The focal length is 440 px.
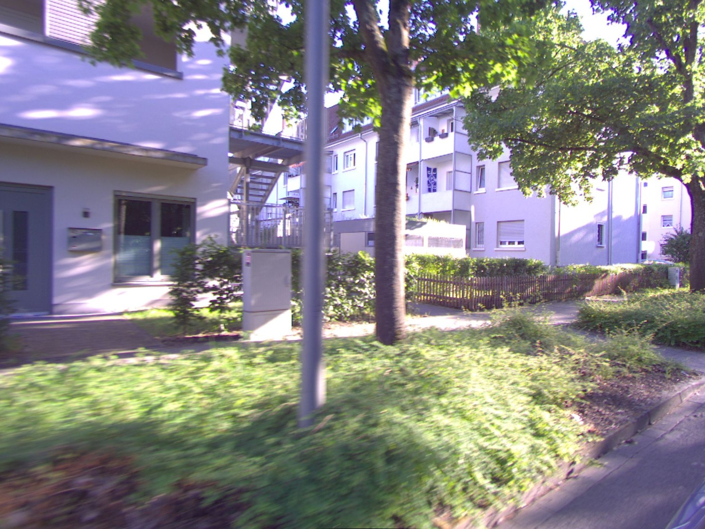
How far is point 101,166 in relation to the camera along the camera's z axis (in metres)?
9.40

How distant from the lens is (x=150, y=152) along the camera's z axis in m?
9.30

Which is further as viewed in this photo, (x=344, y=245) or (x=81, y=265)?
(x=344, y=245)

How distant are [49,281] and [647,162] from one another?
558 inches

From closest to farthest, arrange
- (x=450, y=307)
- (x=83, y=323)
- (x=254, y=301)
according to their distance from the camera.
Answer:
(x=254, y=301) → (x=83, y=323) → (x=450, y=307)

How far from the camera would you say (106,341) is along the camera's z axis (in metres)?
6.67

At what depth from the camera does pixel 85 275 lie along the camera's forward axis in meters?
9.29

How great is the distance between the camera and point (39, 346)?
20.4 feet

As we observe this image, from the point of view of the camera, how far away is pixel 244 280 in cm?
730

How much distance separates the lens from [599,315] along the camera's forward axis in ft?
29.2

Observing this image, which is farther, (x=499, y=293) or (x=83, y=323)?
(x=499, y=293)

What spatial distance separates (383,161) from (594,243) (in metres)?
22.3

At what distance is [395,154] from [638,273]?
704 inches

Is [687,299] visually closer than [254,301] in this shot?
No

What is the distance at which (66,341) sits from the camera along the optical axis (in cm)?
650

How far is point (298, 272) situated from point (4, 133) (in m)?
5.62

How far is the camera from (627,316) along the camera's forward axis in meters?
8.57

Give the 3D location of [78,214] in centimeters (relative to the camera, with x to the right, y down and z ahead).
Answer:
(-561, -98, 919)

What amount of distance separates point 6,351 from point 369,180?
28.1 metres

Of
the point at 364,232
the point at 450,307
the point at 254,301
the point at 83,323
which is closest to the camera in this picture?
the point at 254,301

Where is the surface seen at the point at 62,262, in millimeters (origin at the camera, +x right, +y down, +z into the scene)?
(-5833, -51, 9049)

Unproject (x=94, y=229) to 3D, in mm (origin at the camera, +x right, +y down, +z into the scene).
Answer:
(-5341, -712, 9271)

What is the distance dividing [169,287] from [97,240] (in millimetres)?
3501
